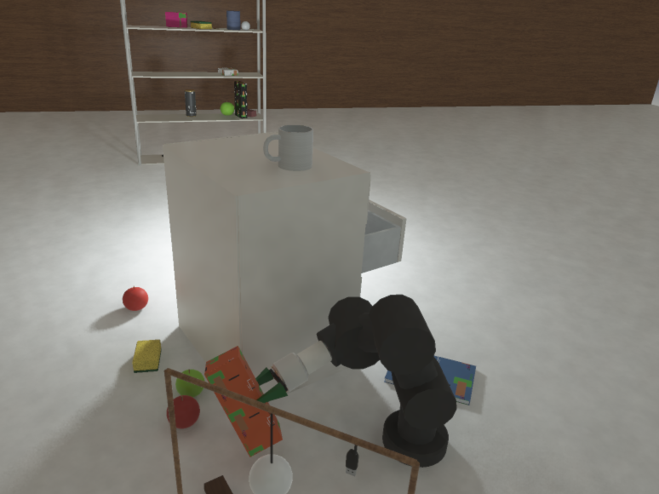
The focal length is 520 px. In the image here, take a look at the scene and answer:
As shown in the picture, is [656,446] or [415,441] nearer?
[415,441]

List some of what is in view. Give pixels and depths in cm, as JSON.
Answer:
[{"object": "plug", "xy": [352, 462], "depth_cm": 60.7}, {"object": "sponge", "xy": [146, 356], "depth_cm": 124.4}, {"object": "box", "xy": [241, 414], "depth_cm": 95.4}, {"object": "ball", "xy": [270, 478], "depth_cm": 65.7}]

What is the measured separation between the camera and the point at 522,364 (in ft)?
4.40

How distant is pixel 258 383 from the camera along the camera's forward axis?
1.03 metres

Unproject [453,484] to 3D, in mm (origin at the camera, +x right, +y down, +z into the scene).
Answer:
(237, 454, 1001)

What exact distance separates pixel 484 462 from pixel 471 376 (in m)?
0.25

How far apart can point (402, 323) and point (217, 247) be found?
0.40m

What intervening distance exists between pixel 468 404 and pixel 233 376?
1.868 ft

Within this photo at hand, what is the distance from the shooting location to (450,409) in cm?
98.4

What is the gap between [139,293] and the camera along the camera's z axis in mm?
1449

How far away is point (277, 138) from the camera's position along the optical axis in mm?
1052

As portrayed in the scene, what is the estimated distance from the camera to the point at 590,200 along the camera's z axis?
2.52 m

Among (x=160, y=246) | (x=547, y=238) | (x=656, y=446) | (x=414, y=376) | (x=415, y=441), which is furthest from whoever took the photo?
(x=547, y=238)

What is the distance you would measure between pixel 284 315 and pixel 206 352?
28.3cm

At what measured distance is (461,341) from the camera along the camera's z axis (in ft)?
4.66

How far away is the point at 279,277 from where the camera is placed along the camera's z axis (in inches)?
41.42

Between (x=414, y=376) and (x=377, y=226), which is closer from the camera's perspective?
(x=414, y=376)

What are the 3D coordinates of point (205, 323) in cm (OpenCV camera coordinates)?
(-29.1, 17.9, 122.0)
